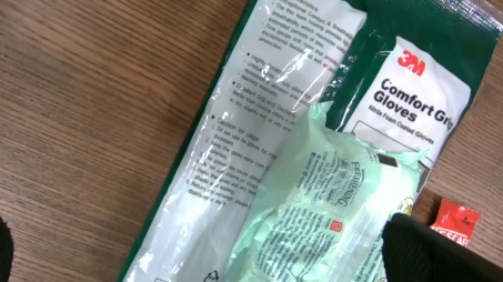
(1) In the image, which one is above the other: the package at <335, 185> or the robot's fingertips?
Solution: the package at <335, 185>
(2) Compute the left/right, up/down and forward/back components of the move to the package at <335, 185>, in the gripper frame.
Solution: 5.8 cm right, 2.3 cm down, 5.1 cm forward
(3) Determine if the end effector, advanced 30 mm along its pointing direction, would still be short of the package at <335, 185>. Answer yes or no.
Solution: yes
